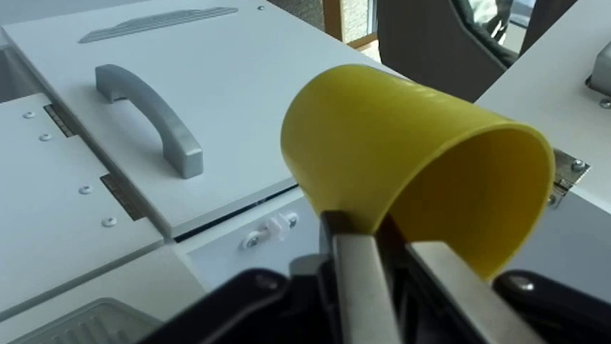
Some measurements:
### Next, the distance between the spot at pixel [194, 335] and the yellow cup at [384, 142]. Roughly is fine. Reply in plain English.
Measured in 3D, the distance from the spot at pixel [194, 335] to the yellow cup at [384, 142] is 8 cm.

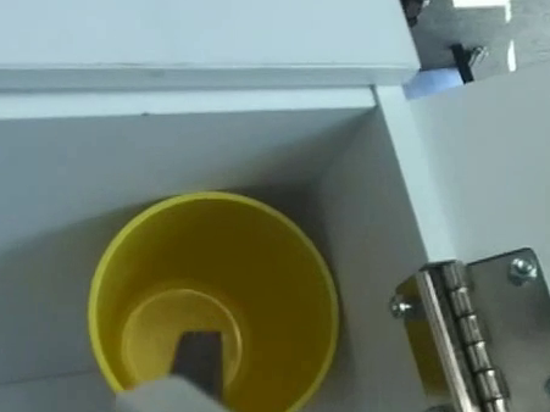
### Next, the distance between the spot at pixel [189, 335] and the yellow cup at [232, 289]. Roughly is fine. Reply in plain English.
Measured in 3D, the distance from the spot at pixel [189, 335] to the yellow cup at [232, 289] is 16 cm.

